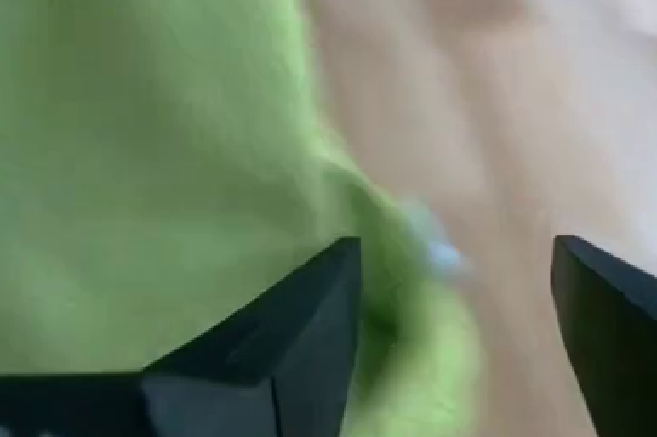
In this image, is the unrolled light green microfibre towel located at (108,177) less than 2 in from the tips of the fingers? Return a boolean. False
